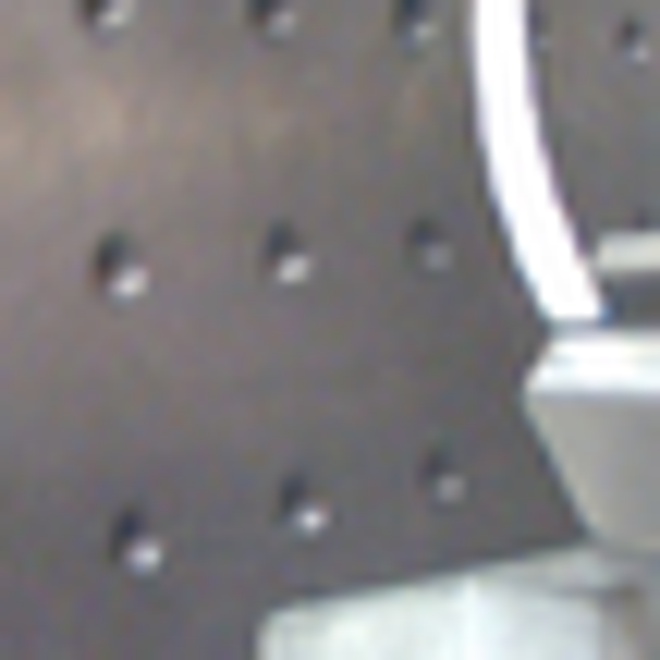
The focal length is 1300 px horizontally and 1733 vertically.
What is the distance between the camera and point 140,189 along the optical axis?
0.521 feet

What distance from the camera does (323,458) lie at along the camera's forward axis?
174 millimetres

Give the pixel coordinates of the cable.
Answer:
[519,55]

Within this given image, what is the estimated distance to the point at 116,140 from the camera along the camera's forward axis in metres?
0.16

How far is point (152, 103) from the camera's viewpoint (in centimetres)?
16.0

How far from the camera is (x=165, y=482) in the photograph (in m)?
0.16

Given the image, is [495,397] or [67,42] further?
[495,397]

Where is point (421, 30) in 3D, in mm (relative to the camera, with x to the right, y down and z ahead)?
(13, -33, 189)

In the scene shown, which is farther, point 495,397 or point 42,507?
point 495,397

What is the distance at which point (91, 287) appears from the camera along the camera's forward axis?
0.15m

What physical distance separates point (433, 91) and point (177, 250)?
0.05m

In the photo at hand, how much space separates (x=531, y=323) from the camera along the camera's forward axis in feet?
0.65

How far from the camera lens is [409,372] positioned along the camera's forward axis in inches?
7.24

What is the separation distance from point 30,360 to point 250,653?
0.04 meters

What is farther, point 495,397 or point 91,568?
point 495,397

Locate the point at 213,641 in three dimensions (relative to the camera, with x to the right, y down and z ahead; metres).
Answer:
(-0.015, 0.030, 0.163)

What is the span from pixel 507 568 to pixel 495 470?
1.1 centimetres

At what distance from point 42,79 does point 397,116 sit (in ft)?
0.18
